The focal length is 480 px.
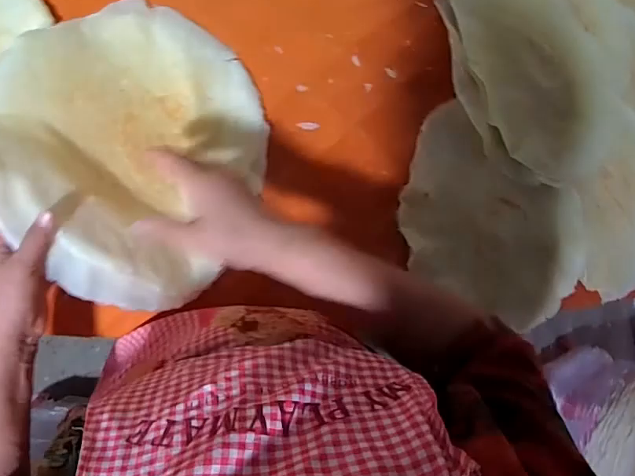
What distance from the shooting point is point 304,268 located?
39.6cm

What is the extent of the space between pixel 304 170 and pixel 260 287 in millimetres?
158

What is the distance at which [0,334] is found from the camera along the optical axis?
1.119ft

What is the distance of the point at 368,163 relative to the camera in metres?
0.644

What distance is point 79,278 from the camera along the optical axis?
0.407m

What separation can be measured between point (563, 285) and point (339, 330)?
20.38 inches

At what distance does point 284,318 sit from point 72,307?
254 mm

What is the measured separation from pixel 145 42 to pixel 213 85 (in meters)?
0.105

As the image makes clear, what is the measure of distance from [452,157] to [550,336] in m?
1.565

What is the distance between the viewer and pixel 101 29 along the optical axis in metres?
0.512

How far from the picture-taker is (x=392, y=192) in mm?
659

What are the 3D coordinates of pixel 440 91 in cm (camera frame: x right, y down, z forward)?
(19.8, -21.5, 69.9)

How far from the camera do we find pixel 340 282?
0.400 metres

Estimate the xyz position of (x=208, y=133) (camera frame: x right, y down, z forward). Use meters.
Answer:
(-0.128, -0.126, 0.563)

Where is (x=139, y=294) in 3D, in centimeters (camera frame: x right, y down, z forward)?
(-17.2, 5.6, 44.6)

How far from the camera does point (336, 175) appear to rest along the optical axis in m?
0.629

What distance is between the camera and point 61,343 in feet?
3.880
